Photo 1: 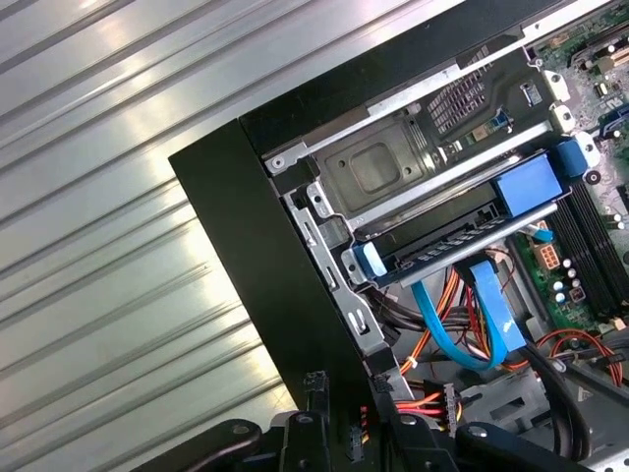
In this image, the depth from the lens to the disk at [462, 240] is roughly 19.2 cm.
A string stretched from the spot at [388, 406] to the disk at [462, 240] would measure 9.7 cm.
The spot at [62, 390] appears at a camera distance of 35.0 cm.
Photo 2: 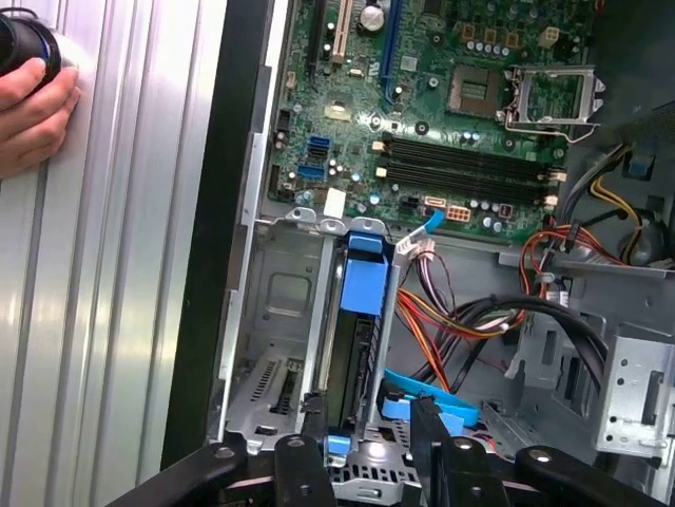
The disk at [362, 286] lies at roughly 21.5 cm from the camera.
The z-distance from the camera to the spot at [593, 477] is 9.5 cm.
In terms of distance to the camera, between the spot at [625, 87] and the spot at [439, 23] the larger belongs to the spot at [439, 23].
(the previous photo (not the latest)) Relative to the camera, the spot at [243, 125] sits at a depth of 16.7 cm.
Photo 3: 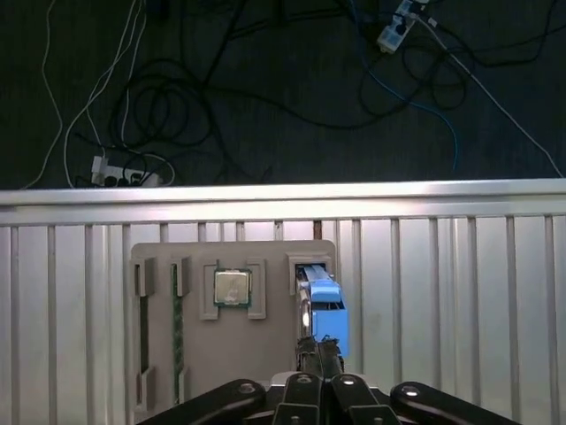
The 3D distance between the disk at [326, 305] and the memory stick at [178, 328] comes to 19.3 cm.
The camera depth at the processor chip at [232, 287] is 33.8 cm.
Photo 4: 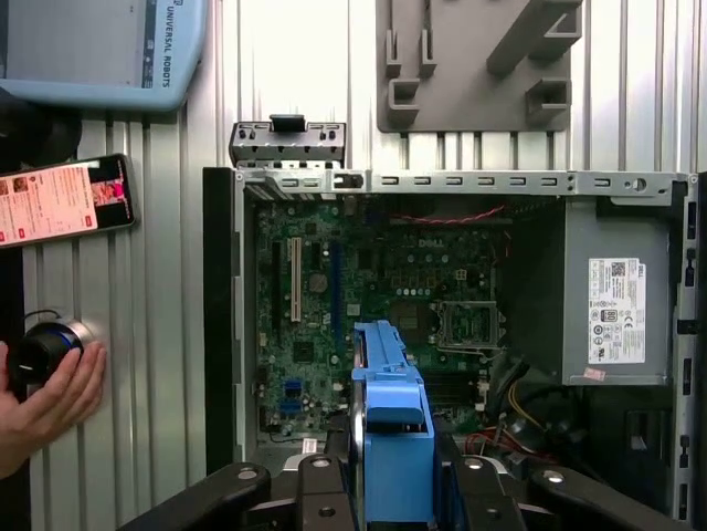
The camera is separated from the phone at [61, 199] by 46.1 cm.
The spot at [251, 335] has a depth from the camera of 38.9 cm.
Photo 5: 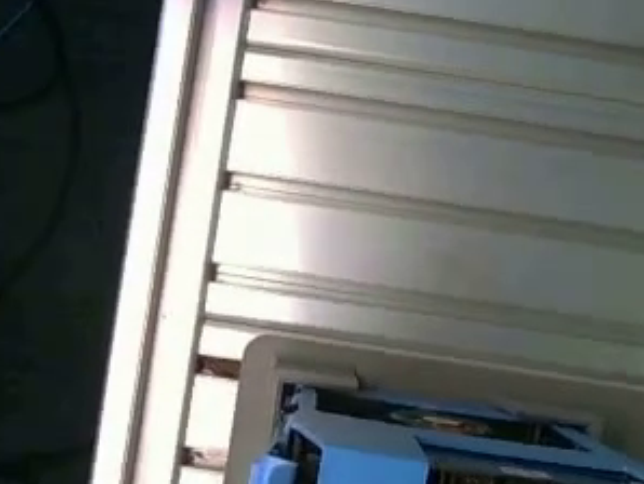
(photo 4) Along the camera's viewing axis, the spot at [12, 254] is 47.4 cm out.
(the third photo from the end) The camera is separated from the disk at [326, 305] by 20.2 cm.
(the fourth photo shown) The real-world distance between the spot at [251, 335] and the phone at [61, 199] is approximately 26.8 cm.
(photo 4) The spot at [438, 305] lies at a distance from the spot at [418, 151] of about 16.6 cm.
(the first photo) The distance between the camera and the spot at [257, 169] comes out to 16.8 cm.
